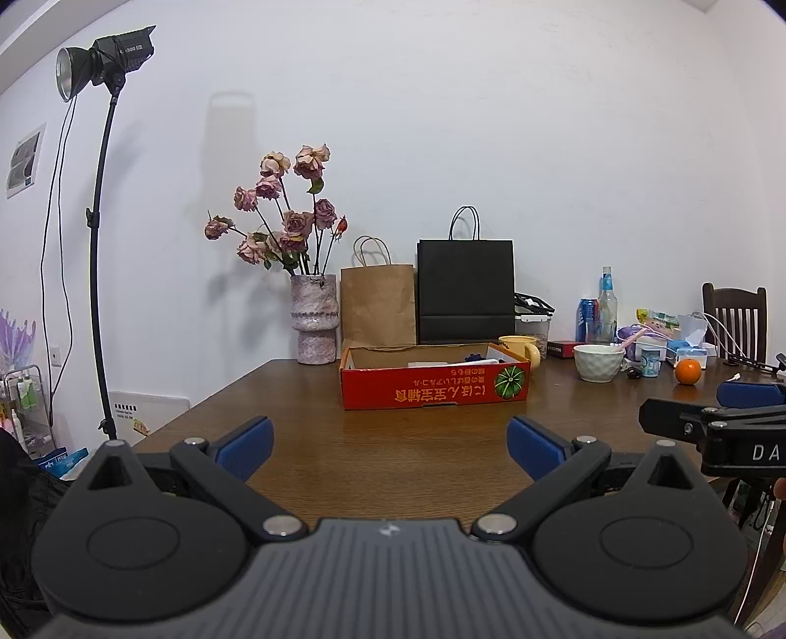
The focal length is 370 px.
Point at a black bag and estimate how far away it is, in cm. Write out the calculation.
Location: (465, 278)
Edges: (417, 275), (513, 274)
Apparent span = sqrt((513 - 417)^2 + (275 - 274)^2) = 96 px
Real span ≈ 25.7 cm
Distance = focal length * real span / apparent span = 370 * 25.7 / 96 = 99.1 cm
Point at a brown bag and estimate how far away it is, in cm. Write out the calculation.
Location: (378, 296)
Edges: (340, 292), (413, 289)
Apparent span = sqrt((413 - 340)^2 + (292 - 289)^2) = 73 px
Real span ≈ 20.8 cm
Distance = focal length * real span / apparent span = 370 * 20.8 / 73 = 105.4 cm
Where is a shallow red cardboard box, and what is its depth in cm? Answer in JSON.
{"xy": [378, 378], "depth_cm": 59.3}
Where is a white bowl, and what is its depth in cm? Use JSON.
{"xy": [599, 363], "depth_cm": 67.7}
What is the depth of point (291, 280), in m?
0.97
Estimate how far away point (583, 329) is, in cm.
101.0
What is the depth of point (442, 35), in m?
0.96
